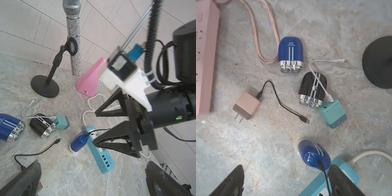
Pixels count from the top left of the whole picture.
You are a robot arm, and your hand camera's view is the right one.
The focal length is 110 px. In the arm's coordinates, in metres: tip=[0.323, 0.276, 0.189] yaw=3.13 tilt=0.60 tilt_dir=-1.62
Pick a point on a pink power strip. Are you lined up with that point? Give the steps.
Pink power strip: at (200, 63)
Going straight down, the gripper lands at: (284, 139)
Gap right in the picture ≈ -0.174 m
Gap up in the picture ≈ 0.146 m
Picture right, in the arm's axes = (cos(yaw), sin(yaw)) = (cos(3.13), sin(3.13)) = (-1.000, 0.012)
Picture up, in the arm's axes = (-sin(yaw), cos(yaw)) = (-0.012, -1.000)
Move = gap right × picture right + gap up × picture up = -0.174 × (-1.000, 0.012) + 0.146 × (-0.012, -1.000) = (0.172, -0.148) m
Goal = tip + move = (0.323, 0.276) + (0.172, -0.148) = (0.495, 0.128) m
Distance to move = √(0.172² + (-0.148)²) = 0.227 m
Lined up (within 0.02 m)? 0.227 ≥ 0.02, so no
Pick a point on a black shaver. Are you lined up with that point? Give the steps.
Black shaver: at (312, 87)
Going straight down, the gripper lands at: (284, 139)
Gap right in the picture ≈ 0.059 m
Gap up in the picture ≈ 0.103 m
Picture right, in the arm's axes = (cos(yaw), sin(yaw)) = (cos(3.13), sin(3.13)) = (-1.000, 0.012)
Picture up, in the arm's axes = (-sin(yaw), cos(yaw)) = (-0.012, -1.000)
Move = gap right × picture right + gap up × picture up = 0.059 × (-1.000, 0.012) + 0.103 × (-0.012, -1.000) = (-0.060, -0.102) m
Goal = tip + move = (0.323, 0.276) + (-0.060, -0.102) = (0.263, 0.174) m
Distance to move = √((-0.060)² + (-0.102)²) = 0.118 m
Lined up (within 0.02 m)? 0.118 ≥ 0.02, so no
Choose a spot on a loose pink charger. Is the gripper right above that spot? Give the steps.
Loose pink charger: at (246, 105)
Going straight down, the gripper lands at: (284, 139)
Gap right in the picture ≈ -0.079 m
Gap up in the picture ≈ 0.066 m
Picture right, in the arm's axes = (cos(yaw), sin(yaw)) = (cos(3.13), sin(3.13)) = (-1.000, 0.012)
Picture up, in the arm's axes = (-sin(yaw), cos(yaw)) = (-0.012, -1.000)
Move = gap right × picture right + gap up × picture up = -0.079 × (-1.000, 0.012) + 0.066 × (-0.012, -1.000) = (0.078, -0.067) m
Goal = tip + move = (0.323, 0.276) + (0.078, -0.067) = (0.401, 0.209) m
Distance to move = √(0.078² + (-0.067)²) = 0.103 m
Lined up (within 0.02 m)? 0.103 ≥ 0.02, so no
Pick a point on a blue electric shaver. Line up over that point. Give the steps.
Blue electric shaver: at (315, 156)
Going straight down, the gripper lands at: (284, 139)
Gap right in the picture ≈ 0.053 m
Gap up in the picture ≈ -0.016 m
Picture right, in the arm's axes = (cos(yaw), sin(yaw)) = (cos(3.13), sin(3.13)) = (-1.000, 0.012)
Picture up, in the arm's axes = (-sin(yaw), cos(yaw)) = (-0.012, -1.000)
Move = gap right × picture right + gap up × picture up = 0.053 × (-1.000, 0.012) + (-0.016) × (-0.012, -1.000) = (-0.053, 0.017) m
Goal = tip + move = (0.323, 0.276) + (-0.053, 0.017) = (0.270, 0.293) m
Distance to move = √((-0.053)² + 0.017²) = 0.056 m
Lined up already (within 0.02 m)? 0.056 ≥ 0.02, so no
